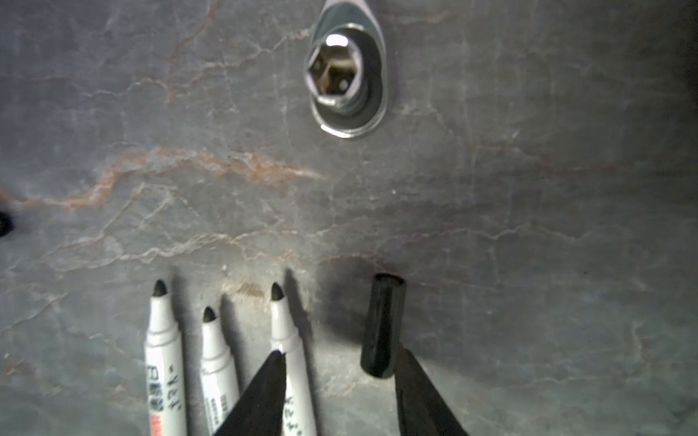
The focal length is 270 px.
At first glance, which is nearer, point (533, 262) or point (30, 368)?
point (533, 262)

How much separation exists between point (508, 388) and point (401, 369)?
48 mm

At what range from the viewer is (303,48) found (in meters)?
0.099

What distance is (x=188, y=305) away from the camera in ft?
0.391

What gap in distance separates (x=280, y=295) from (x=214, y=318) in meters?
0.032

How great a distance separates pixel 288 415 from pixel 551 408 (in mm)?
104

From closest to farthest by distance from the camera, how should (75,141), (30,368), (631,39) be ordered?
(631,39) → (75,141) → (30,368)

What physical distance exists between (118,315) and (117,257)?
27mm

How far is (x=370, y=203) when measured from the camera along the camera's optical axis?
4.13 inches

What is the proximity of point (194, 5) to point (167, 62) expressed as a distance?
2.3 cm

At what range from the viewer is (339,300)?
112 millimetres

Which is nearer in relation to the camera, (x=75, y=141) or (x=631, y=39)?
(x=631, y=39)

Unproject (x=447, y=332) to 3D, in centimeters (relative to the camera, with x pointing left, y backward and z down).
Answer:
(-3.9, -10.9, 4.2)

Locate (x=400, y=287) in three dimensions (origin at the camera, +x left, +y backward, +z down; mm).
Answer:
(-19, -103, 24)

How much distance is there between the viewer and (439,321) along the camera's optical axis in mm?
109

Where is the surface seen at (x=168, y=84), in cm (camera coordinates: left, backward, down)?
(7.4, -10.6, -5.1)

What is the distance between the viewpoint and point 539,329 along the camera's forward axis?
0.105 meters

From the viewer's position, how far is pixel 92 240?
0.393 feet

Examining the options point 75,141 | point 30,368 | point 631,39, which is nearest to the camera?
point 631,39

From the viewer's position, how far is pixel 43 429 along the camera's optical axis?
0.139m

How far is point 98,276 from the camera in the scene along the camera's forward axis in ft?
0.401

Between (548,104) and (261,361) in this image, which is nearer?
(548,104)

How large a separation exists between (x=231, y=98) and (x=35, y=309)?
0.469ft
